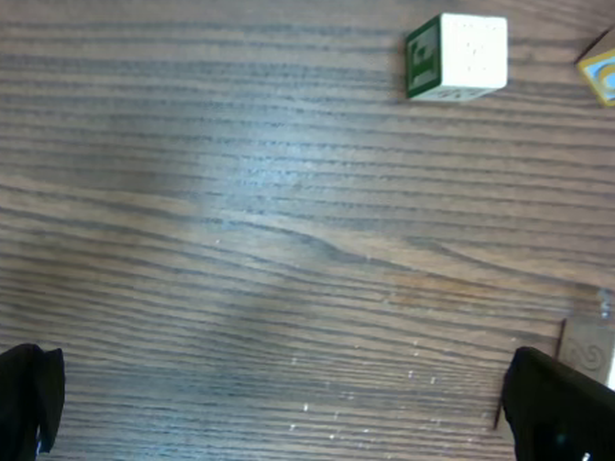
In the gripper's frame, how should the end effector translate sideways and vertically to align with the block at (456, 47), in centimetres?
right: 7.9 cm / up: 5.3 cm

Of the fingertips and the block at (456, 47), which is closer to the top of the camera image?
the block at (456, 47)

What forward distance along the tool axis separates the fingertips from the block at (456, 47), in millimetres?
around 124 mm

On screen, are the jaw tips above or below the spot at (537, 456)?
above

